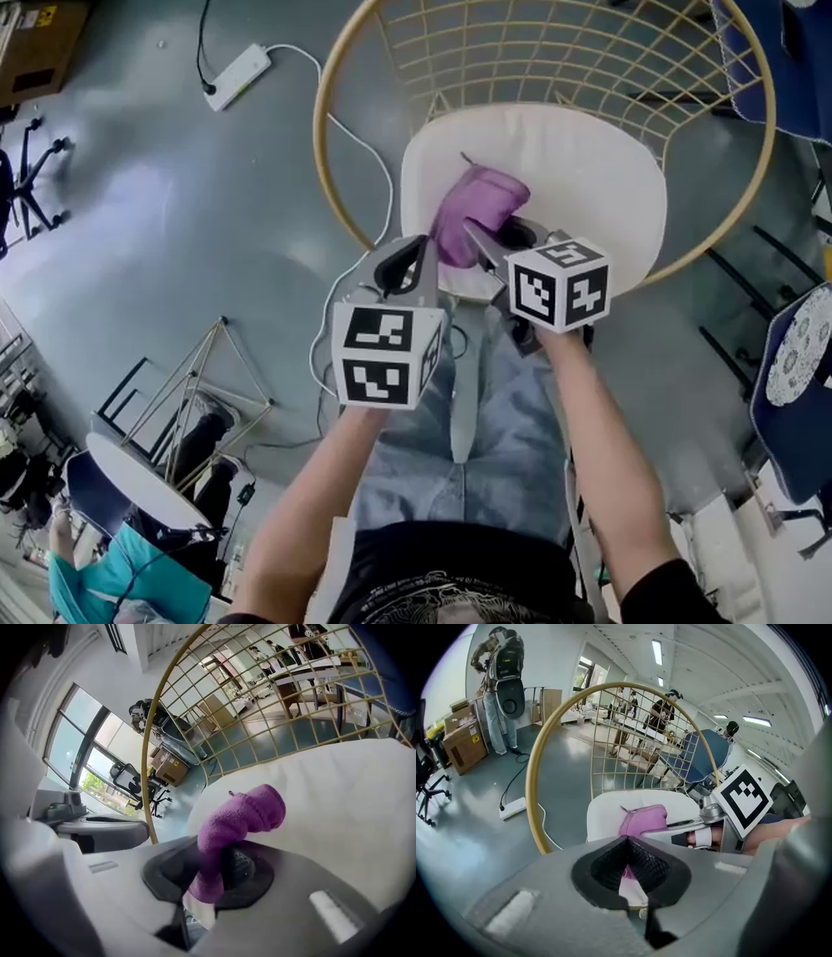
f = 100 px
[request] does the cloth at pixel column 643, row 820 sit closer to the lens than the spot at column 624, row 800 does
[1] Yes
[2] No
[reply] [1]
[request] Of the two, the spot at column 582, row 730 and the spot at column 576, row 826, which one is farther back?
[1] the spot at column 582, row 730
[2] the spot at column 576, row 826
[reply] [1]
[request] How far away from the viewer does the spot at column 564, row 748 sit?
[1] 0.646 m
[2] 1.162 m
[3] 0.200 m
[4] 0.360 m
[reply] [2]
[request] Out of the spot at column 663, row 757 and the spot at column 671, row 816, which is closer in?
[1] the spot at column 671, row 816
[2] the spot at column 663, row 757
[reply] [1]
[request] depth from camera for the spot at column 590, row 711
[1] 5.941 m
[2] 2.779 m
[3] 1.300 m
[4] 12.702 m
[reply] [2]
